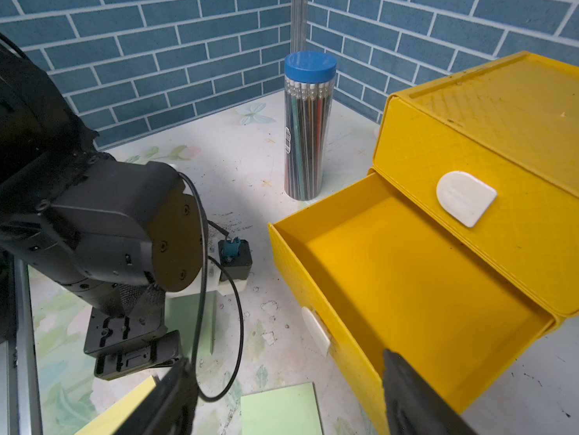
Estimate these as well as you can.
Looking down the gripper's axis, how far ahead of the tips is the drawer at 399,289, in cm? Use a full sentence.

Ignoring sideways offset, the drawer at 399,289 is ahead of the fingertips along the tool axis by 15.1 cm.

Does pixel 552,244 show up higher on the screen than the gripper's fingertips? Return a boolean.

True.

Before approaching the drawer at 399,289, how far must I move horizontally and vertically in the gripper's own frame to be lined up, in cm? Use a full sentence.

To line the gripper up with the drawer at 399,289 in its own frame, it should move 11.5 cm to the right and 9.9 cm down.

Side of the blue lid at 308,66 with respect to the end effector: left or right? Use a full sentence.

From the hand's current position, the blue lid at 308,66 is to the right.

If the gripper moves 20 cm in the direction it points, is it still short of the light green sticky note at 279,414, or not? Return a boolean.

False

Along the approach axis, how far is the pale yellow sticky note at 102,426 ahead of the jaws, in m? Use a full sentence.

In the gripper's forward direction, the gap from the tips to the pale yellow sticky note at 102,426 measures 0.081 m.

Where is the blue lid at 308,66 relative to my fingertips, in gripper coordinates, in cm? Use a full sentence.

The hand-frame displacement from the fingertips to the blue lid at 308,66 is 2.5 cm to the right, 9.5 cm up and 30.9 cm forward.

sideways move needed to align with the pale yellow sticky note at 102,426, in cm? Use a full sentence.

To line the gripper up with the pale yellow sticky note at 102,426, it needs to move 18.2 cm to the left.

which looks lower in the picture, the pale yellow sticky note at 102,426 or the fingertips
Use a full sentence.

In the picture, the pale yellow sticky note at 102,426 appears lower than the fingertips.

